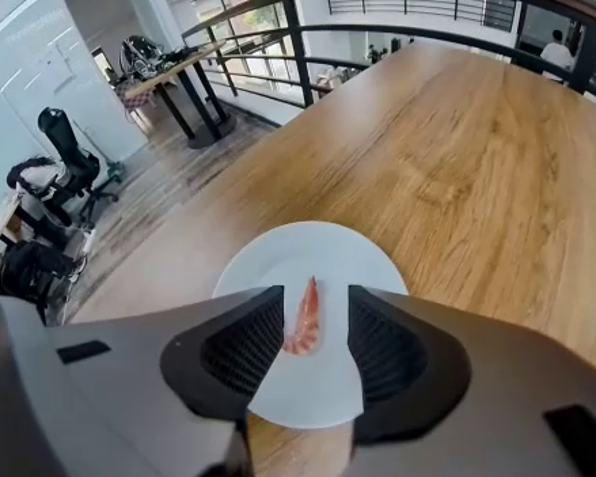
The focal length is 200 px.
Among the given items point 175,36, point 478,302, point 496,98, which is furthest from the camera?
point 175,36

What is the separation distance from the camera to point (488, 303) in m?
0.128

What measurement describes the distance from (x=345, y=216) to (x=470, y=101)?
0.917 ft

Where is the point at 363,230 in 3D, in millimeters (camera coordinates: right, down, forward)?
(59, -6, 183)

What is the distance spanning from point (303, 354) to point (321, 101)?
0.344 metres

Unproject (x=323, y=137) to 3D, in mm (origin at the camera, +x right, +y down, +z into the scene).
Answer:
(33, -131, 246)

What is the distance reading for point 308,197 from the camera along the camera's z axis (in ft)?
0.698

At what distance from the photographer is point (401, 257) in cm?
16.4

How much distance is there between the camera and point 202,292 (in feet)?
0.655

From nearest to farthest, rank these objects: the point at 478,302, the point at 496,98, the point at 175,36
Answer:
the point at 478,302, the point at 496,98, the point at 175,36

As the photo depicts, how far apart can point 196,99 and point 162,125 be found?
58.54 inches

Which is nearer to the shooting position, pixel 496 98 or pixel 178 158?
pixel 496 98

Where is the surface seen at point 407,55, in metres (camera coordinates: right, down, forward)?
(0.251, -0.406, 0.310)

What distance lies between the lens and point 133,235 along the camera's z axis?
1382 millimetres

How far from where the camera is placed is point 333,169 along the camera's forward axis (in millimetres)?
220

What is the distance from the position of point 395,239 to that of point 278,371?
0.146m

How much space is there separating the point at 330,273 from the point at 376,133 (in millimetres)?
182

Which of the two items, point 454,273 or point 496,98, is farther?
point 496,98

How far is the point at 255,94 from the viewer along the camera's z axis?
1.673 meters

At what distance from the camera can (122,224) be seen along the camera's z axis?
1.478 metres

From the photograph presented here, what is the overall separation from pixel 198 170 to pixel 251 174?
1518 millimetres

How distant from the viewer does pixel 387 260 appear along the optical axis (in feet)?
0.518

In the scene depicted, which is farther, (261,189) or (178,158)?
(178,158)
